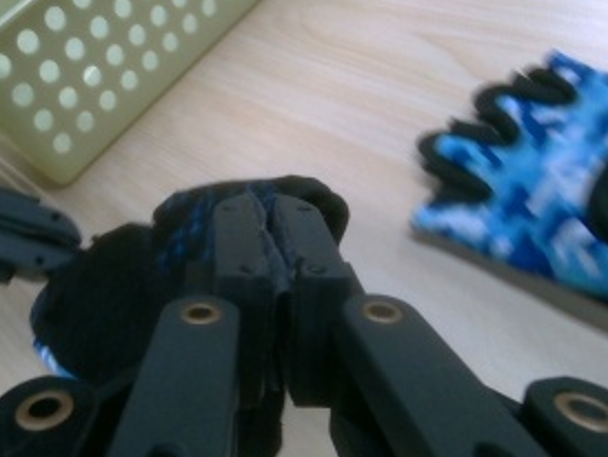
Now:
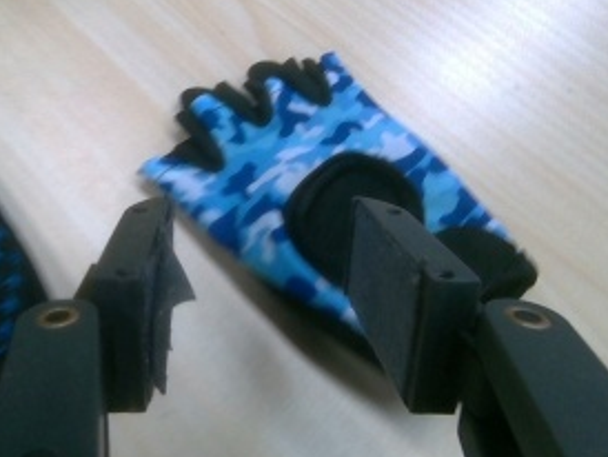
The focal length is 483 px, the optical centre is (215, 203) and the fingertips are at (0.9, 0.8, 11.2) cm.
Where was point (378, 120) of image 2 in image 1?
out of view
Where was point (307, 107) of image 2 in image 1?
[553, 111]
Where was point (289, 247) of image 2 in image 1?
out of view
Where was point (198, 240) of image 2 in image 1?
[501, 276]
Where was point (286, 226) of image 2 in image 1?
[596, 234]
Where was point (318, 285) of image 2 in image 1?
out of view
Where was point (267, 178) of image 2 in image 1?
[545, 192]
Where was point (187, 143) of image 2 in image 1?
[442, 185]
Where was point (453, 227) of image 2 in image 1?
out of view
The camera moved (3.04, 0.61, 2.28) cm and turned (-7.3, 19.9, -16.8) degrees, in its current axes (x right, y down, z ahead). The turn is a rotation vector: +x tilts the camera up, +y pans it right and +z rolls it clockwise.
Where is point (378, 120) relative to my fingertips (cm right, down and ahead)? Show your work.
Same point in image 1: out of view, so can't triangulate
Depth ≈ 17.4 cm
Right of the camera = (x − centre x) × depth ÷ focal length = (378 − 215) × 17.4 ÷ 483 = 5.9 cm
Down from the camera = (y − centre y) × depth ÷ focal length = (120 − 203) × 17.4 ÷ 483 = -3.0 cm
From the fingertips = (right, down, depth) − fingertips = (5.9, -3.0, 17.4) − (0.9, 0.8, 11.2) = (5.0, -3.8, 6.2) cm
Between the fingers? no
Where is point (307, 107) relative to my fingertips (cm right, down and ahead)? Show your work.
Same point in image 1: (553, 111)
Lens distortion: small
Corrected for the turn = (553, 111) rotated by (7.3, -19.9, 16.8) degrees = (369, 132)
Shift in x = 369 − 307 = 62 px
Pixels from centre = 369 − 215 = 154 px
Depth = (focal length × move right − pixels from centre × move ahead) ÷ shift = (483 × 3.04 − 154 × 2.28) ÷ 62 = (1468.32 − 351.12) ÷ 62 = 1117.2 ÷ 62 = 18.0 cm
Right of the camera = (x − centre x) × depth ÷ focal length = (307 − 215) × 18.0 ÷ 483 = 3.4 cm
Down from the camera = (y − centre y) × depth ÷ focal length = (107 − 203) × 18.0 ÷ 483 = -3.6 cm
From the fingertips = (right, down, depth) − fingertips = (3.4, -3.6, 18.0) − (0.9, 0.8, 11.2) = (2.5, -4.4, 6.8) cm
Between the fingers? no
